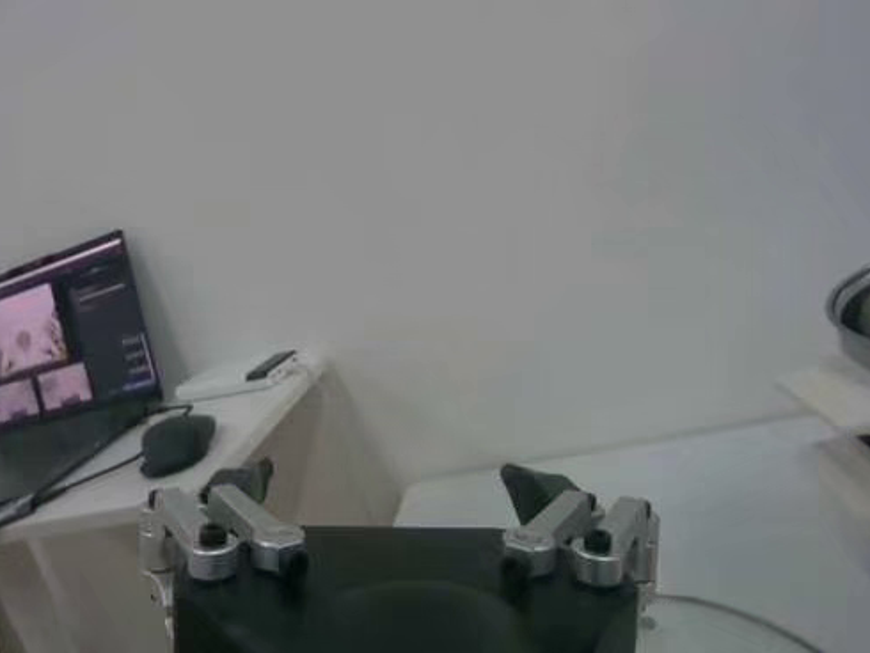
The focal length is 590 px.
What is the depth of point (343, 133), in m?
0.727
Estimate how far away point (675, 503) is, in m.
0.593
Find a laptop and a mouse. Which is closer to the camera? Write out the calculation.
Laptop: at (45, 366), depth ≈ 90.5 cm
Mouse: at (176, 439), depth ≈ 56.5 cm
Compare the depths: 56.5 < 90.5
Closer: mouse
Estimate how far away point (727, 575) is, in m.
0.489
